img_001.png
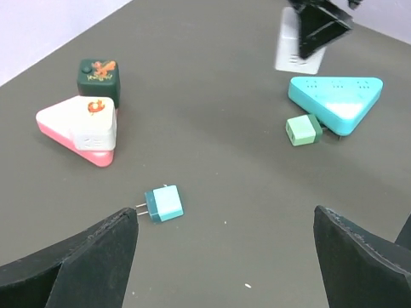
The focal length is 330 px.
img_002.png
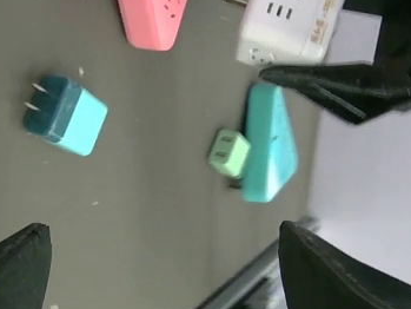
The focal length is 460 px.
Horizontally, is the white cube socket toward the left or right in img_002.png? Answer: right
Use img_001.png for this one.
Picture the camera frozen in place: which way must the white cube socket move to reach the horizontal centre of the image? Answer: right
